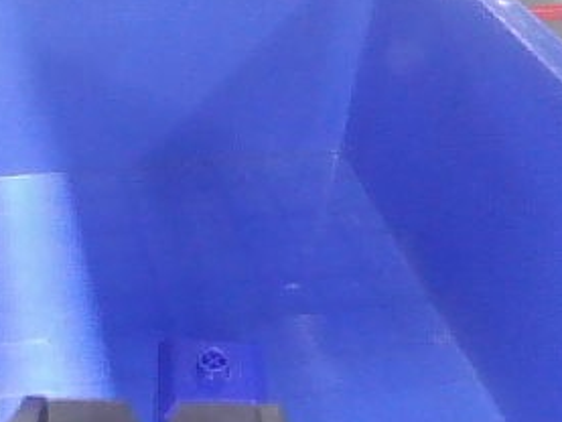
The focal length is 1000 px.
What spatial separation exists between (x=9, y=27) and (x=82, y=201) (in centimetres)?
11.6

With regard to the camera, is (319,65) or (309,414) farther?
(319,65)

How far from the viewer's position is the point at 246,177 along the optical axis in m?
0.65

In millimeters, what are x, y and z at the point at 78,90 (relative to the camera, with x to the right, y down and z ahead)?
(-122, -73, 598)

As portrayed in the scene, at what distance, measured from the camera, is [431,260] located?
570 mm

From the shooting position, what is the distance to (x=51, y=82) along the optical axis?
0.59 m

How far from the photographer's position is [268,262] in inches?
23.00

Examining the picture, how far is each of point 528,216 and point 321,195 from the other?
18.1 centimetres

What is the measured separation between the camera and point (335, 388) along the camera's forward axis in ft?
1.68

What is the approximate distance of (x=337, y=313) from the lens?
1.826 ft

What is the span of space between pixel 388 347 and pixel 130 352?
13.5 centimetres

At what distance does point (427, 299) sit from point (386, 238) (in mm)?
54

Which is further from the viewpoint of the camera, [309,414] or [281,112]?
[281,112]

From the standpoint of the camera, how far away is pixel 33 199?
1.985 ft

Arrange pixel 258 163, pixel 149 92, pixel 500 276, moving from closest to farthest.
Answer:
pixel 500 276, pixel 149 92, pixel 258 163

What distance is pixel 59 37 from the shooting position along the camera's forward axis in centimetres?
57.5

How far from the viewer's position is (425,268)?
576mm

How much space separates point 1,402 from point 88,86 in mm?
213

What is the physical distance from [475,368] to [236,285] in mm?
133

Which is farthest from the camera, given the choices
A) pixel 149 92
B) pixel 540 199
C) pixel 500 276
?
pixel 149 92

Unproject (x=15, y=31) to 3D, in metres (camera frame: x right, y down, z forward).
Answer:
(-0.152, -0.104, 0.564)

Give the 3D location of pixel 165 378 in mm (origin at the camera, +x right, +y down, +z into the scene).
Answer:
(-47, 69, 411)
